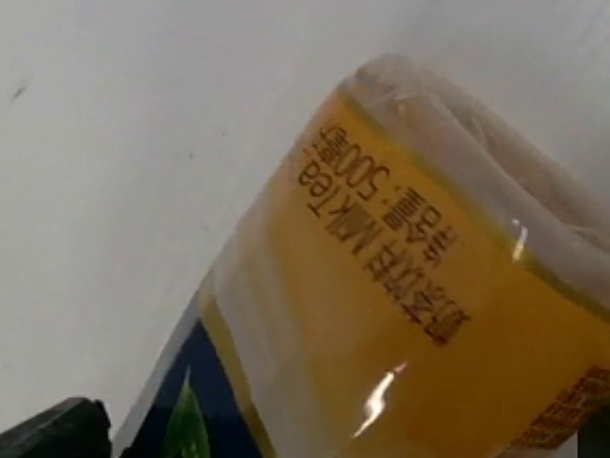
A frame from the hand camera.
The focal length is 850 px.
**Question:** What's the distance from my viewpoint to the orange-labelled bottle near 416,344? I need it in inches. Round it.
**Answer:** 4 in

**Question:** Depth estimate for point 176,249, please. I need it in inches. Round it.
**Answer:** 7 in

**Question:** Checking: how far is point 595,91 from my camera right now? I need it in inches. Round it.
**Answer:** 6 in

